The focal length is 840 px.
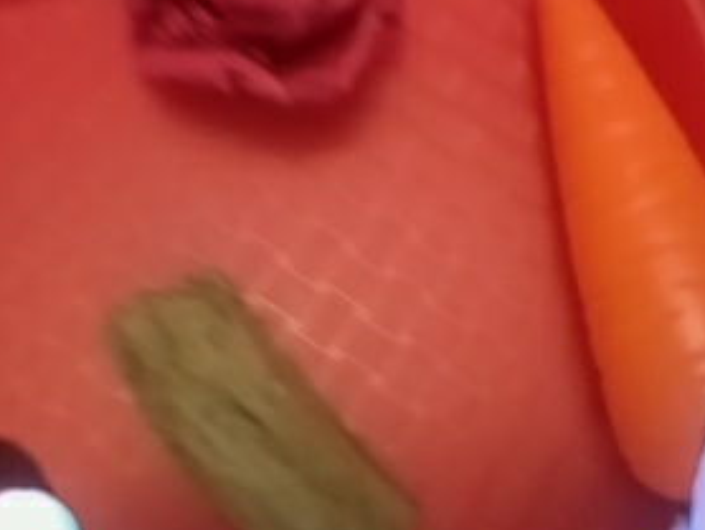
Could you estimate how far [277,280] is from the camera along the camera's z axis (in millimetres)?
145

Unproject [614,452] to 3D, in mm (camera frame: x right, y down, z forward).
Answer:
(44, 32, 140)

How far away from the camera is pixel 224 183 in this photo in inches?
5.84

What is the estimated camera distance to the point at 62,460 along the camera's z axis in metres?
0.138

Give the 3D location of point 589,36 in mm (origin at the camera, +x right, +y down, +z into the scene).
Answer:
(40, -38, 137)

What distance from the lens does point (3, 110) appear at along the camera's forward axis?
15.0 cm

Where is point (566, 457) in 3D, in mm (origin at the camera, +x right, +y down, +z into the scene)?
(35, 32, 140)

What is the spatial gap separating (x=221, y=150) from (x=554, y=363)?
69 mm

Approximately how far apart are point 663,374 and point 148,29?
9.8 cm

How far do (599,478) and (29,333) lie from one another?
0.098 m

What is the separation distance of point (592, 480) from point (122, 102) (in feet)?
0.343

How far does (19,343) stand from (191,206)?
0.036 m

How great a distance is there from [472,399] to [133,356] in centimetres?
5.5

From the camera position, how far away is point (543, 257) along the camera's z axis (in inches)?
5.77

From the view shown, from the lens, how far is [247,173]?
14.9 cm

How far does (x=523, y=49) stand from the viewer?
0.155 m

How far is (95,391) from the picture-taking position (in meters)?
0.140

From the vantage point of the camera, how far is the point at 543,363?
0.469 ft
